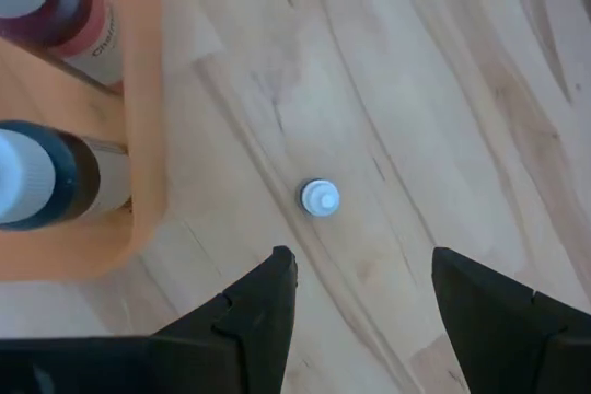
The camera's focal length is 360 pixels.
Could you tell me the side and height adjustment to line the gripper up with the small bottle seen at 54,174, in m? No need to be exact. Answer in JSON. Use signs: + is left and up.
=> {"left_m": 0.09, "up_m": 0.03}
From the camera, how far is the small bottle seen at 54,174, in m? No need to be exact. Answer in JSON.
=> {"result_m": 0.11}
